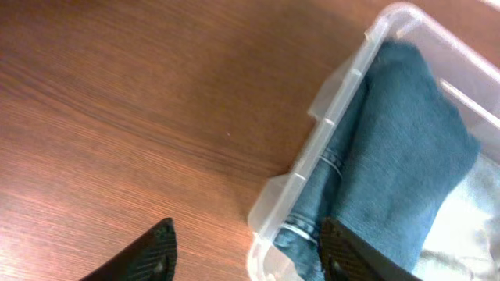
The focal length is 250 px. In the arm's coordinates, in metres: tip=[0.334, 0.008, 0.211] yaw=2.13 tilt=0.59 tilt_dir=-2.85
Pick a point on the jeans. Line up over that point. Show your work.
Jeans: pixel (401, 151)
Spot straight below the gripper: (218, 188)
Error right in the image ≈ 0.170 m
Error up in the image ≈ 0.042 m
Image right, in the arm's axes = (cos(yaw), sin(yaw)) = (cos(2.13), sin(2.13)) = (-0.531, 0.848)
Image up, in the arm's axes = (-sin(yaw), cos(yaw)) = (-0.848, -0.531)
Move = error right × image right + error up × image up = 0.170 × (-0.531, 0.848) + 0.042 × (-0.848, -0.531) = (-0.126, 0.122) m
Target = tip + move = (0.334, 0.008) + (-0.126, 0.122) = (0.208, 0.130) m
Length of the move = √((-0.126)² + 0.122²) = 0.175 m
Already lined up (within 0.02 m)? 0.175 ≥ 0.02, so no
